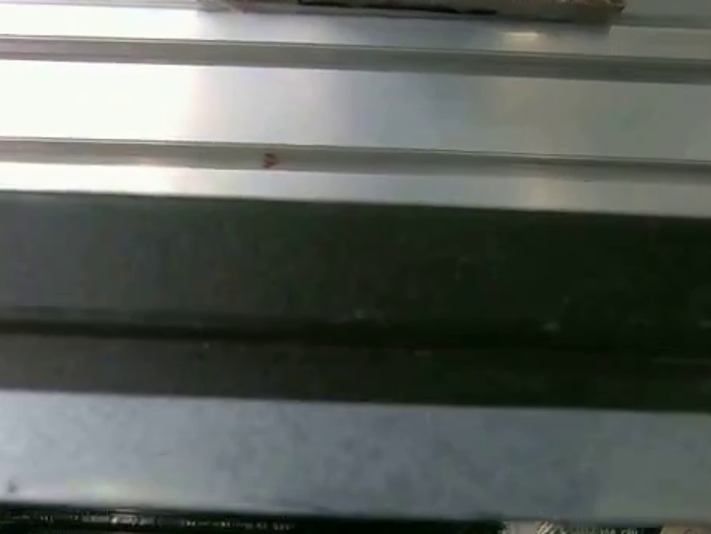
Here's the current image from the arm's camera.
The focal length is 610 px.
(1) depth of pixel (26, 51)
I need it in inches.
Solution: About 8.7 inches.
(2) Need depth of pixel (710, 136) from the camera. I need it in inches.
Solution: About 9.4 inches.
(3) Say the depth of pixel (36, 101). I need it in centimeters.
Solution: About 21.9 centimeters.
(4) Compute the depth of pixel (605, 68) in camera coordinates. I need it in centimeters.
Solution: About 24.1 centimeters.
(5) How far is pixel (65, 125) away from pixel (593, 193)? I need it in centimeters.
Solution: About 19.3 centimeters.
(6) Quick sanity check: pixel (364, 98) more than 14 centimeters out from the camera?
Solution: Yes.
